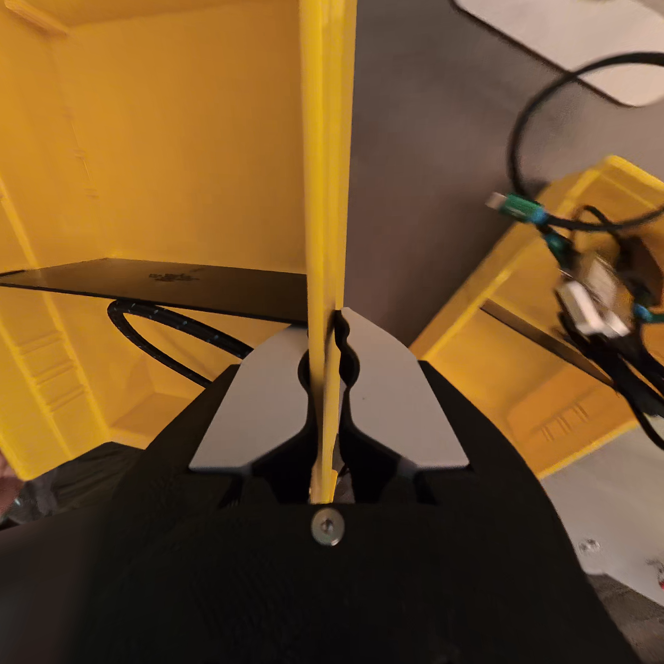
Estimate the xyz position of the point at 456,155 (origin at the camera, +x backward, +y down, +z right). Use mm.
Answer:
(-306, -193, 136)

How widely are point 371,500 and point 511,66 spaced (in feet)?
1.394

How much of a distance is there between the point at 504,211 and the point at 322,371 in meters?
0.218

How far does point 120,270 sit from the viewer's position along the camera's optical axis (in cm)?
17.1

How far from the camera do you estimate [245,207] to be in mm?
169

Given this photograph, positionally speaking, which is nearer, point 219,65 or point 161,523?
point 161,523

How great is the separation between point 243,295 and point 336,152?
0.074m

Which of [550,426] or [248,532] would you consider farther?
[550,426]

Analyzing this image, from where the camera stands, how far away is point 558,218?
0.219 metres

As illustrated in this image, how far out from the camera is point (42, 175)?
167mm

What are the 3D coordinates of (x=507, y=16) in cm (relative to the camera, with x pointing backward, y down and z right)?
(-25.0, -28.1, 15.7)

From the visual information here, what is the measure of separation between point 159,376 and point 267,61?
22.6 cm

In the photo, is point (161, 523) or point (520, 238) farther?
point (520, 238)

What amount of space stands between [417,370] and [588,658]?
0.208ft

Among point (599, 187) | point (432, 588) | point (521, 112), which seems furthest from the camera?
point (521, 112)

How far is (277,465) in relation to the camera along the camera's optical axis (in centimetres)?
6.8

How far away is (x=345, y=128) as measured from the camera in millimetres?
120

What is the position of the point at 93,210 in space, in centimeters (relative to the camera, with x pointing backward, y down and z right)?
(-18.8, -8.1, -16.0)

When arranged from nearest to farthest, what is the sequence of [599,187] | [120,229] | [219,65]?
[219,65] → [120,229] → [599,187]

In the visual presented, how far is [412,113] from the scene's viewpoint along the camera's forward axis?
0.298 metres

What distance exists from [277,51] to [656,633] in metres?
3.040

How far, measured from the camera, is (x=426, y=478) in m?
0.062

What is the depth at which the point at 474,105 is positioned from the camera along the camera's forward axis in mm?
284
